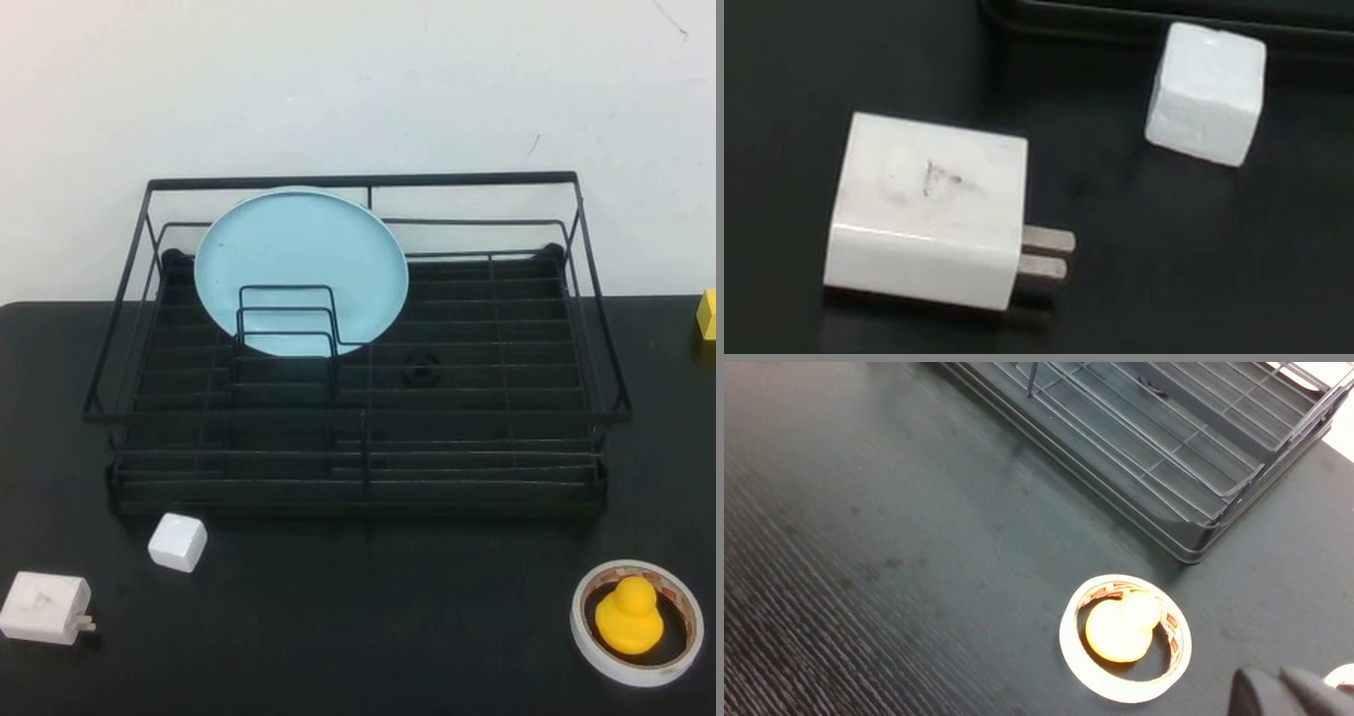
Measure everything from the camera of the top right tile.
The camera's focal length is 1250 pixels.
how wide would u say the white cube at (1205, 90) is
0.038 metres
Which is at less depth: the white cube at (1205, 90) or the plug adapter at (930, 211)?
the plug adapter
